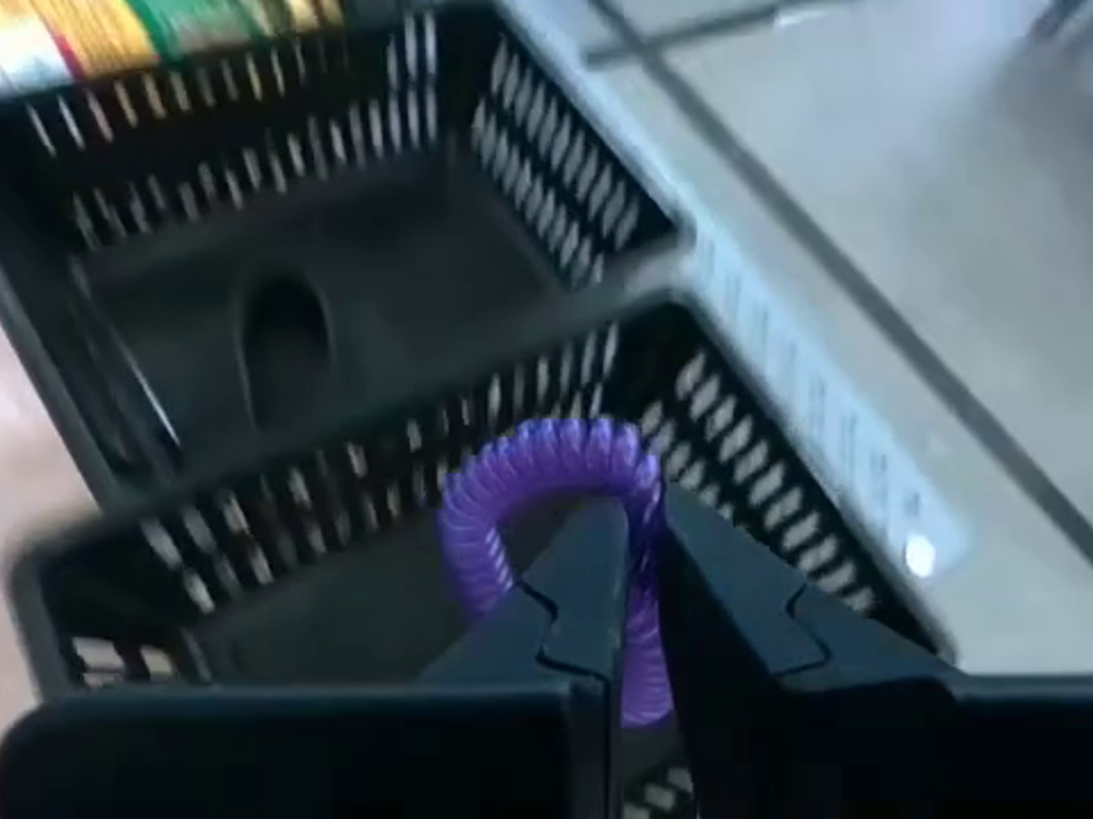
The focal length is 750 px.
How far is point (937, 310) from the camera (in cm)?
171.6
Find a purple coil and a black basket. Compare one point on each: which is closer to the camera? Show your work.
Purple coil: pixel (565, 456), depth ~ 10.4 cm
Black basket: pixel (260, 217), depth ~ 24.9 cm
Comparison: 10.4 < 24.9
Answer: purple coil
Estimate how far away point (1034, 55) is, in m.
2.333
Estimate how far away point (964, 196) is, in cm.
193.3
